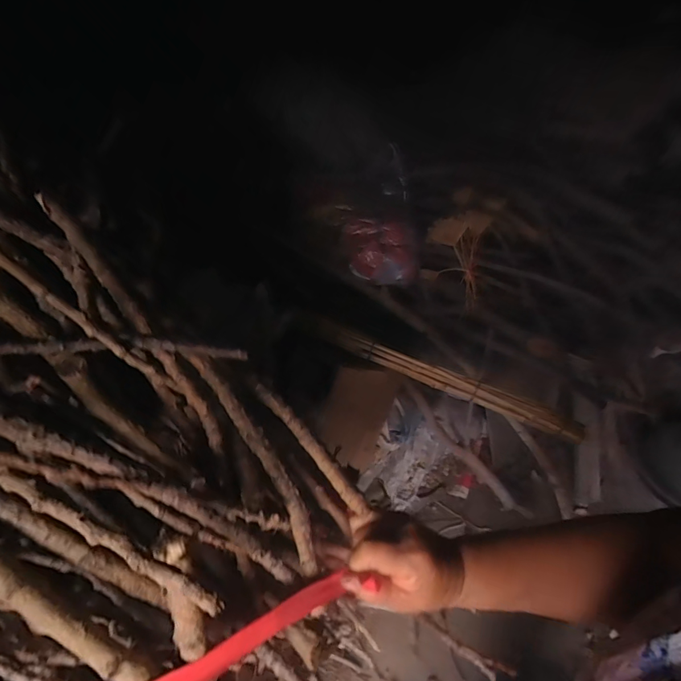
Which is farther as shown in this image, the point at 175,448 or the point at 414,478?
the point at 414,478

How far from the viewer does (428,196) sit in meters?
1.197

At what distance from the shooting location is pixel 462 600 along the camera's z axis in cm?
37.8

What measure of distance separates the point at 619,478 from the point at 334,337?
143.5 cm

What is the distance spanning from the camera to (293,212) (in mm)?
911

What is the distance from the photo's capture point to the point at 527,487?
1.523 meters

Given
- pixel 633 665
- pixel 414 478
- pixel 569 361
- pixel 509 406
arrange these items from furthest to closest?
pixel 414 478 > pixel 569 361 > pixel 509 406 > pixel 633 665

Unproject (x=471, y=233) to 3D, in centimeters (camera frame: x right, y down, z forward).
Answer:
(32.5, -26.7, 101.9)

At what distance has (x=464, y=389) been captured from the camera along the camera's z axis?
0.753m

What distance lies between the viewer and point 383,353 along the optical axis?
76.9cm

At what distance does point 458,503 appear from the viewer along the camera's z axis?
149.5 cm

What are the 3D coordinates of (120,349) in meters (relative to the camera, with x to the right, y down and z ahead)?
(-0.169, 0.007, 0.315)

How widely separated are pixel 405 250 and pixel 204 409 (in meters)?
0.703

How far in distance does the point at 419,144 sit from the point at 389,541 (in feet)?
4.160

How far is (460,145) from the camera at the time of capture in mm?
1167

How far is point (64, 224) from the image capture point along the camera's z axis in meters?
0.321

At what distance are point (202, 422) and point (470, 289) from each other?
86.0 cm

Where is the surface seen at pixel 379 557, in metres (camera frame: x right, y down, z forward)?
(0.033, 0.182, 0.344)

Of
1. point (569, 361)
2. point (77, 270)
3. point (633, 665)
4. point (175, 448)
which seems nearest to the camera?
point (633, 665)

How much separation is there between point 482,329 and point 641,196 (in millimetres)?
738

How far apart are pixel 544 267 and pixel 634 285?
1.191 ft

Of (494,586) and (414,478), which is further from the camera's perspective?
(414,478)

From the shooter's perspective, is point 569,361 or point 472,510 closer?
point 569,361
